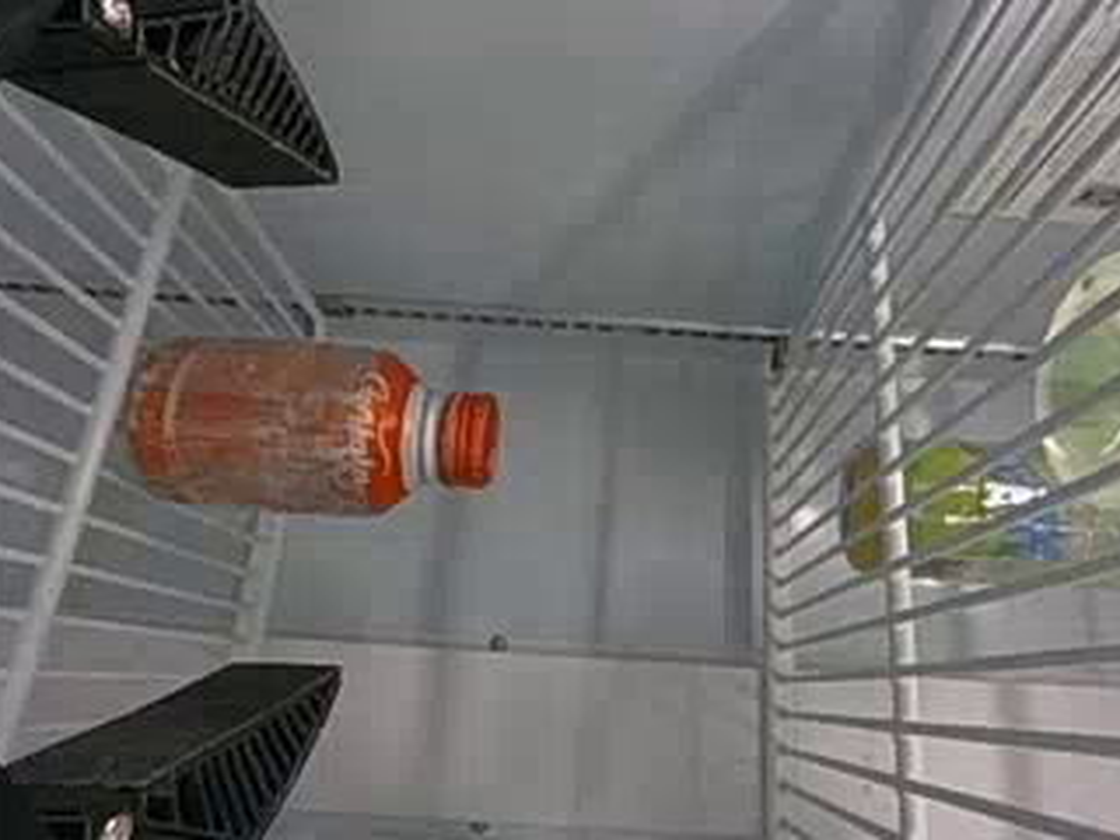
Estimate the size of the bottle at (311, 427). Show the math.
Actual size ≈ 12.9 cm
Opposite edges: (127, 427), (498, 427)
Size in the image = 498 − 127 = 371 px
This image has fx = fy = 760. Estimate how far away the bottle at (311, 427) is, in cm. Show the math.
Depth = focal length × actual size ÷ size in the image = 760 × 12.9 ÷ 371 = 26.4 cm
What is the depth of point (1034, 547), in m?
0.281
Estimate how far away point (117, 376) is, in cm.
26.1
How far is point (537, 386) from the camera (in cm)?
47.8
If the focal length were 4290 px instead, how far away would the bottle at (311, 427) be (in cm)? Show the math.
Depth = focal length × actual size ÷ size in the image = 4290 × 12.9 ÷ 371 = 149.2 cm
